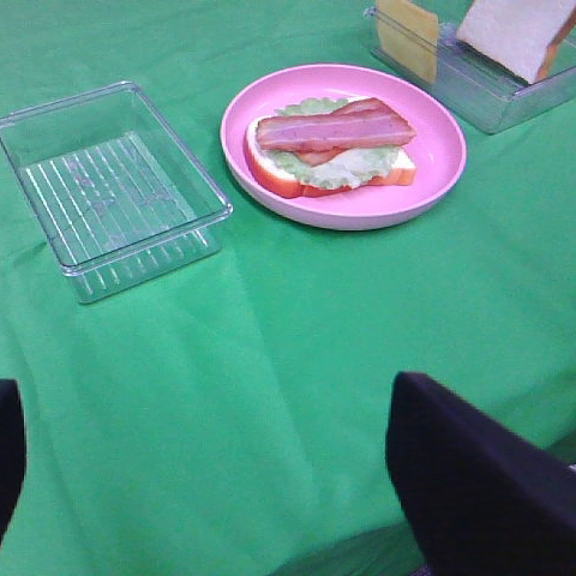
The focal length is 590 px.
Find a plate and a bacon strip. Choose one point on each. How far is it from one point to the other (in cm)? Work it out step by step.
Plate: at (437, 150), depth ≈ 53.2 cm
Bacon strip: at (367, 123), depth ≈ 51.9 cm
Offset in the image plane ≈ 6.9 cm
Depth offset = 53.2 − 51.9 = 1.3 cm
Distance = √(offset in the image plane² + depth offset²) = √(6.9² + 1.3²) = 7.0 cm
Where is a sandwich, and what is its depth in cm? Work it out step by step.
Pixel: (322, 147)
Edge pixels: (245, 152), (410, 141)
Apparent size = √((410 − 245)² + (152 − 141)²) = 165 px
Real size ≈ 14.2 cm
Depth = focal length × real size / apparent size = 590 × 14.2 / 165 = 50.8 cm
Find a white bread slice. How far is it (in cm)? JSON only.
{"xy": [520, 33], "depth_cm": 60.7}
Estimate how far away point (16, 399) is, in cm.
11.5
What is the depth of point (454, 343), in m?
0.417
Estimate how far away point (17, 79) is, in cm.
63.1
